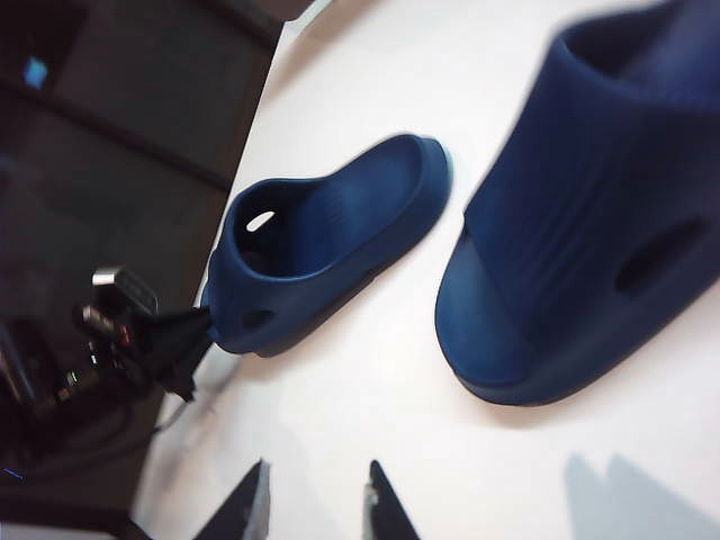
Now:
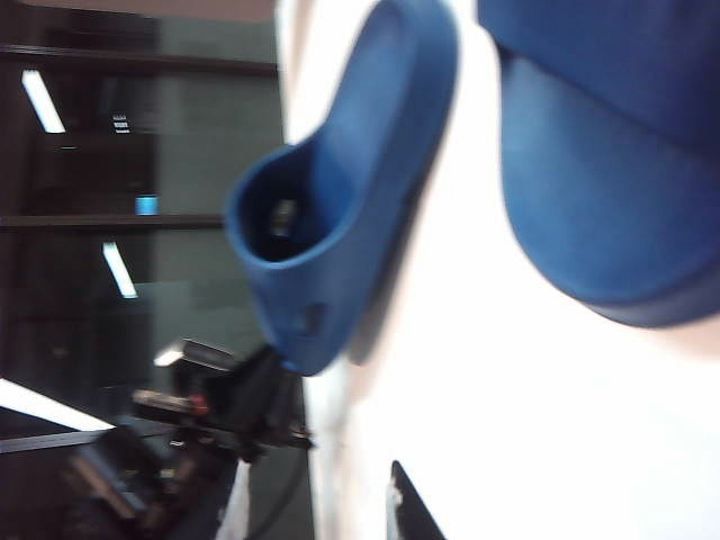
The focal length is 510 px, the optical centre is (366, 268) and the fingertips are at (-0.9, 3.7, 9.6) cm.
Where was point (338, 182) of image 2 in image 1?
[320, 231]
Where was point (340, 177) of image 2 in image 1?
[324, 228]
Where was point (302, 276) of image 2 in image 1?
[270, 289]
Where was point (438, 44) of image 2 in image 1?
[435, 196]
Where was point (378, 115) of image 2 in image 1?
[375, 207]
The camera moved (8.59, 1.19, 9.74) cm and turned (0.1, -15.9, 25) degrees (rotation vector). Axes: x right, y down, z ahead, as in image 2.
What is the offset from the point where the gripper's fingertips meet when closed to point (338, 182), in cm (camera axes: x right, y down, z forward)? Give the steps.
Same point in image 1: (320, 231)
Lens distortion: small
Corrected for the turn = (320, 231) rotated by (-0.1, 15.9, -25) degrees = (447, 224)
Disparity in x = 447 - 338 = 109 px
Pixels from centre = 447 - 366 = 81 px
Depth = (focal length × move right - pixels from centre × move ahead) / disparity = (510 × 8.59 - 81 × 9.74) / 109 = (4380.9 - 788.94) / 109 = 3591.96 / 109 = 33.0 cm
Right of the camera = (x - centre x) × depth / focal length = (338 - 366) × 33.0 / 510 = -1.8 cm
Down from the camera = (y - centre y) × depth / focal length = (182 - 268) × 33.0 / 510 = -5.6 cm
Offset = (right, down, depth) - fingertips = (-1.8, -5.6, 33.0) - (-0.9, 3.7, 9.6) = (-0.9, -9.3, 23.4) cm
Between the fingers? no
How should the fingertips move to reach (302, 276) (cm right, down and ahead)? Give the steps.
Same point in image 1: (270, 289)
Lens distortion: small
Corrected for the turn = (270, 289) rotated by (-0.1, 15.9, -25) degrees = (426, 297)
Disparity in x = 426 - 302 = 124 px
Pixels from centre = 426 - 366 = 60 px
Depth = (focal length × move right - pixels from centre × move ahead) / disparity = (510 × 8.59 - 60 × 9.74) / 124 = (4380.9 - 584.4) / 124 = 3796.5 / 124 = 30.6 cm
Right of the camera = (x - centre x) × depth / focal length = (302 - 366) × 30.6 / 510 = -3.8 cm
Down from the camera = (y - centre y) × depth / focal length = (276 - 268) × 30.6 / 510 = 0.5 cm
Offset = (right, down, depth) - fingertips = (-3.8, 0.5, 30.6) - (-0.9, 3.7, 9.6) = (-2.9, -3.2, 21.0) cm
Between the fingers? no
